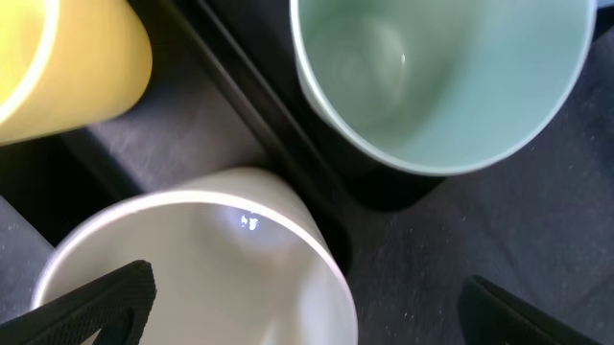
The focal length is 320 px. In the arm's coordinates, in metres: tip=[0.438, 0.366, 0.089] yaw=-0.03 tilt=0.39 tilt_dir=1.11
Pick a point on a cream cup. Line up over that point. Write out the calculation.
Cream cup: at (192, 268)
Where the gripper would land: (285, 224)
Gap right in the image ≈ -0.044 m
Gap up in the image ≈ -0.017 m
Image right, in the arm's axes = (cos(yaw), sin(yaw)) = (cos(-0.03), sin(-0.03)) = (1.000, -0.030)
Image up, in the arm's axes = (-sin(yaw), cos(yaw)) = (0.030, 1.000)
Move = gap right × image right + gap up × image up = -0.044 × (1.000, -0.030) + (-0.017) × (0.030, 1.000) = (-0.045, -0.016) m
New position = tip + move = (0.438, 0.366) + (-0.045, -0.016) = (0.393, 0.350) m
Length of the move = √((-0.045)² + (-0.016)²) = 0.048 m
Lined up to begin with (within 0.02 m)? 0.048 ≥ 0.02, so no
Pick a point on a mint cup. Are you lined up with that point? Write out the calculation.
Mint cup: at (432, 77)
Where the gripper would land: (285, 224)
Gap right in the image ≈ 0.063 m
Gap up in the image ≈ 0.074 m
Image right, in the arm's axes = (cos(yaw), sin(yaw)) = (cos(-0.03), sin(-0.03)) = (1.000, -0.030)
Image up, in the arm's axes = (-sin(yaw), cos(yaw)) = (0.030, 1.000)
Move = gap right × image right + gap up × image up = 0.063 × (1.000, -0.030) + 0.074 × (0.030, 1.000) = (0.065, 0.072) m
New position = tip + move = (0.438, 0.366) + (0.065, 0.072) = (0.503, 0.438) m
Length of the move = √(0.065² + 0.072²) = 0.097 m
Lined up (within 0.02 m)? 0.097 ≥ 0.02, so no
